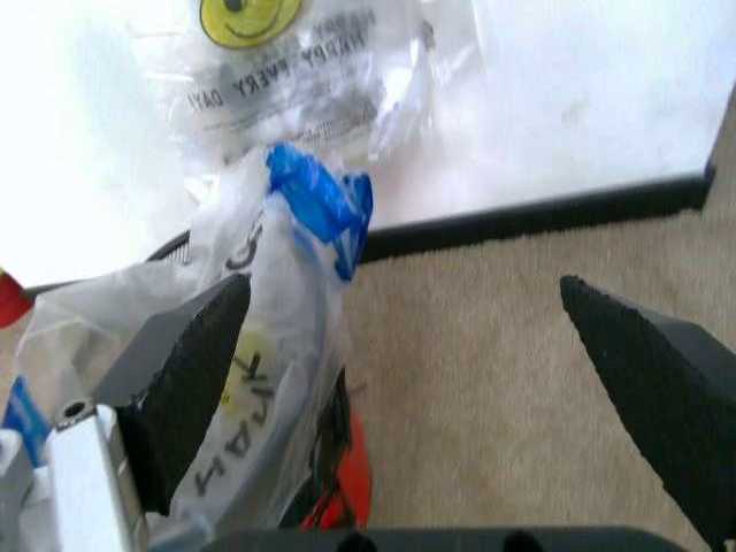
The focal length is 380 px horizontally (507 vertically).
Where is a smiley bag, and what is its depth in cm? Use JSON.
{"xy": [323, 75], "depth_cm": 43.0}
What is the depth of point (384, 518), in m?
0.450
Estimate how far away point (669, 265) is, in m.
0.504
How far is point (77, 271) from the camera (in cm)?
78.0
